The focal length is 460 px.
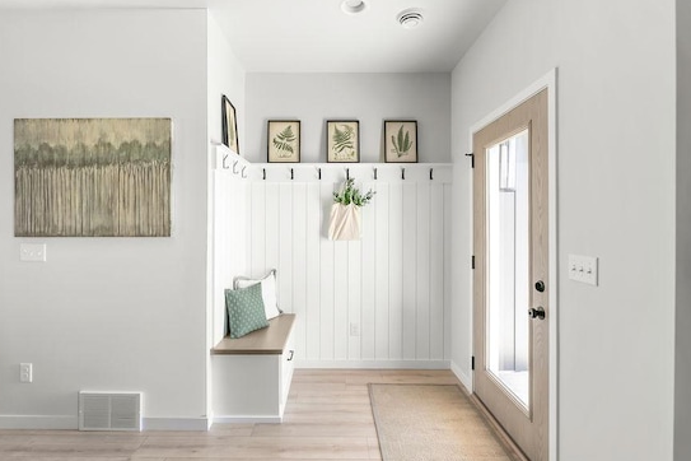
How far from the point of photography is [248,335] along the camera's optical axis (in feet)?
10.6

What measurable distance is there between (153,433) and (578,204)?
265 centimetres

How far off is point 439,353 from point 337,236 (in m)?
1.34

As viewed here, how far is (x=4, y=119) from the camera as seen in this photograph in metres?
2.79

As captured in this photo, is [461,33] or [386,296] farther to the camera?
[386,296]

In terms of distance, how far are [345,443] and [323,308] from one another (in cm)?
143

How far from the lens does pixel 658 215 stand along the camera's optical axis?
4.96 feet

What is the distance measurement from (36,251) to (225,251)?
1.16 metres

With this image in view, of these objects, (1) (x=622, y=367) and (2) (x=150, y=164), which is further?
(2) (x=150, y=164)

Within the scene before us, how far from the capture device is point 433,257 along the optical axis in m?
4.00

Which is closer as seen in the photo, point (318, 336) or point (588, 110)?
point (588, 110)

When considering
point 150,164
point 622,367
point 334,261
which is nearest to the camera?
point 622,367

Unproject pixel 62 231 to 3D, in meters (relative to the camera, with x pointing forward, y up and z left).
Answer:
(2.79, 0.00, 1.73)

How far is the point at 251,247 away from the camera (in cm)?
396

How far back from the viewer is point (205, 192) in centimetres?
284

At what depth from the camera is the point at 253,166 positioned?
393 centimetres

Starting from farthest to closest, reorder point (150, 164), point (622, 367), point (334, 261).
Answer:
point (334, 261)
point (150, 164)
point (622, 367)

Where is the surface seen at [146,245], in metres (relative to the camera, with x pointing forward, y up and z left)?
(2.83, -0.09, 1.22)

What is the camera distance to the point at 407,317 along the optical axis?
4.01 m

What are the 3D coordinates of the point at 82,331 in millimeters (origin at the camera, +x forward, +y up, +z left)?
(2821, -625, 1626)

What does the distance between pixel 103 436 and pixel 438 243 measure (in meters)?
2.80

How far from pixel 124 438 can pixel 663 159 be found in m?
2.99

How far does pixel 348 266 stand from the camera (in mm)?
3999
